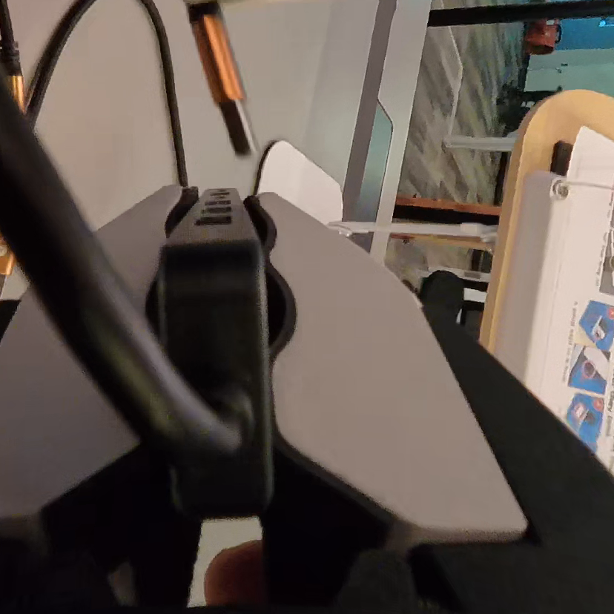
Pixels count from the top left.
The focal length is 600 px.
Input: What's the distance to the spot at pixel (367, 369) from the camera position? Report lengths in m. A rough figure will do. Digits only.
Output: 0.09
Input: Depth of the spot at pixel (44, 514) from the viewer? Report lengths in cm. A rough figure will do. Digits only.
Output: 6
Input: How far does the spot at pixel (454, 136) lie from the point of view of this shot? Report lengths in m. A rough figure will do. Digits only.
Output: 4.52
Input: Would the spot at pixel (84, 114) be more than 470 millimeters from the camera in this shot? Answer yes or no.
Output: No.
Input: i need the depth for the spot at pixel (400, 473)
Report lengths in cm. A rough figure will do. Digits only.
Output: 7
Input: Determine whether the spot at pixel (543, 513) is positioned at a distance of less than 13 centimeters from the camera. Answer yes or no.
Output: Yes.
